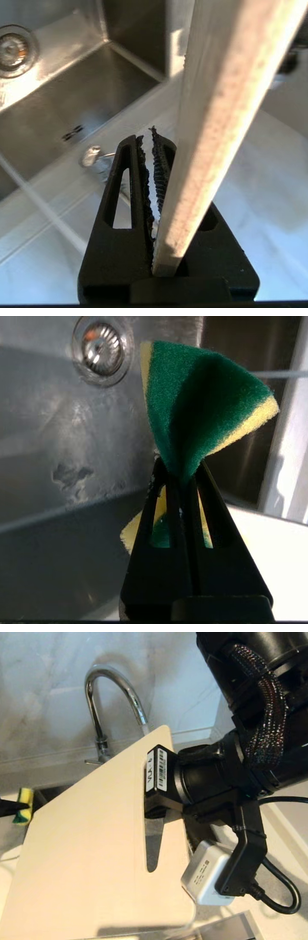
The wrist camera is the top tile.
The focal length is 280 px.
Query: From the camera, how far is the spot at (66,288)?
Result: It's about 56.4 cm away.
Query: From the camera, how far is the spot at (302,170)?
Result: It's about 78.5 cm away.
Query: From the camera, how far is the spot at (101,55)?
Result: It's about 71.5 cm away.
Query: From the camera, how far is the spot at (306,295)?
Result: It's about 61.5 cm away.
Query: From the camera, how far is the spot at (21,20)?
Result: It's about 51.2 cm away.
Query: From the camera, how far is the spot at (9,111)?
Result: It's about 61.3 cm away.
